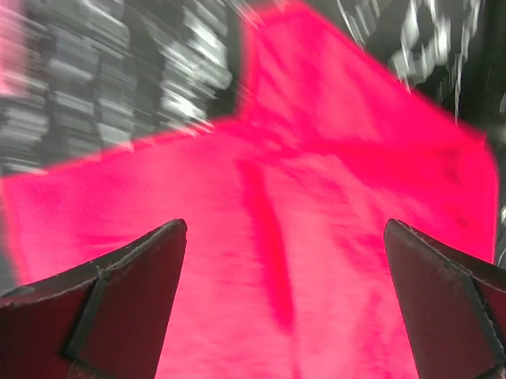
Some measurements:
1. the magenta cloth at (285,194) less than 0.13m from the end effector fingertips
no
